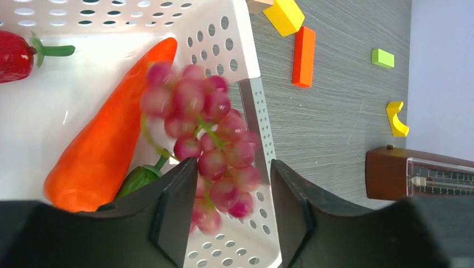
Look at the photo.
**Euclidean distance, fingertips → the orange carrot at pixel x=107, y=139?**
8.3 cm.

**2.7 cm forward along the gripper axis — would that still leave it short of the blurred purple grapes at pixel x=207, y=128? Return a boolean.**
False

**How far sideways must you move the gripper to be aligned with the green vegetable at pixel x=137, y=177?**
Left: 6.9 cm.

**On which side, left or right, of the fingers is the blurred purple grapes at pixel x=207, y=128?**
Left.

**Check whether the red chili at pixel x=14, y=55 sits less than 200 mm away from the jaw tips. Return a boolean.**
True

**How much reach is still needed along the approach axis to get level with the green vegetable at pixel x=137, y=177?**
0.6 cm.

